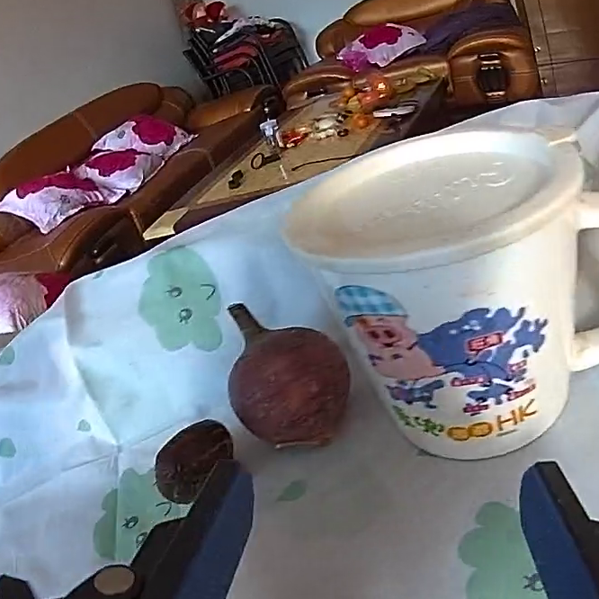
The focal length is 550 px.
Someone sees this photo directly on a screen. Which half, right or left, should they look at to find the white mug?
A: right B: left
A
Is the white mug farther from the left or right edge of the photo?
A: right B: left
B
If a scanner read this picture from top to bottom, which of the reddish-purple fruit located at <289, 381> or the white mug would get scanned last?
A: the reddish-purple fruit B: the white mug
A
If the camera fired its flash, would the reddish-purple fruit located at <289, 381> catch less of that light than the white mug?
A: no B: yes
B
